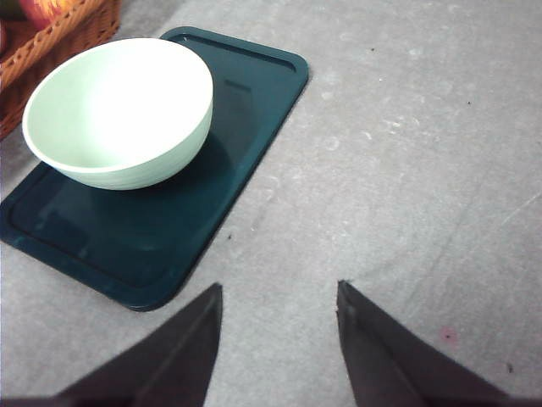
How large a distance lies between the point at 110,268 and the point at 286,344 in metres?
0.133

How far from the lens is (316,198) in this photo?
0.971 feet

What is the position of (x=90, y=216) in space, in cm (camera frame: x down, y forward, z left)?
(1.1, 29.3, 14.3)

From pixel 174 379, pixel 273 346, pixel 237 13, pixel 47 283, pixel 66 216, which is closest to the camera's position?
pixel 174 379

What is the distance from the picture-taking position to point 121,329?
252 millimetres

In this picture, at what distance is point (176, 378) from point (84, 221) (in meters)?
0.246

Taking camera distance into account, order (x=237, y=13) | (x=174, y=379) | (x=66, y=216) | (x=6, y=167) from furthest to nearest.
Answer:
(x=237, y=13) → (x=6, y=167) → (x=66, y=216) → (x=174, y=379)

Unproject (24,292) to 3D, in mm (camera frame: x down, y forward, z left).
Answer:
(62, 268, 177)

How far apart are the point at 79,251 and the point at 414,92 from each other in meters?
0.307

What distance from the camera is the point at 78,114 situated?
30.7 cm

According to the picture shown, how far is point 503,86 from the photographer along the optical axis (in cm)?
34.7

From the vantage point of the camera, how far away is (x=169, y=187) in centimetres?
30.3

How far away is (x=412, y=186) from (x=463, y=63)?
15.4cm

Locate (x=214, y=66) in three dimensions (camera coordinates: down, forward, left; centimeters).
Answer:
(-13.3, 37.5, 6.2)

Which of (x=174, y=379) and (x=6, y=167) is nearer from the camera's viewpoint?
(x=174, y=379)

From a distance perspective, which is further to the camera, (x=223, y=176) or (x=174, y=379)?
(x=223, y=176)

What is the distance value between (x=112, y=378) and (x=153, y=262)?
206 millimetres

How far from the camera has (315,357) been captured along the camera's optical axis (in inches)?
9.35

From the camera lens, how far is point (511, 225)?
276mm

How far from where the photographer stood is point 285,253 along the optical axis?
27.4cm

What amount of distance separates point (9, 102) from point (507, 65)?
17.57 inches

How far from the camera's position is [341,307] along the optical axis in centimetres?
11.1

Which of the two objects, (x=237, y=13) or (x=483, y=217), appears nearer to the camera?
(x=483, y=217)
